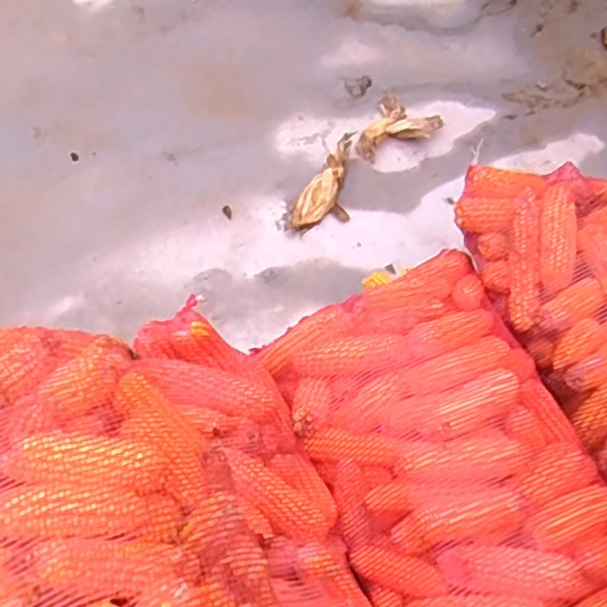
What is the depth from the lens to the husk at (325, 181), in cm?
162.3
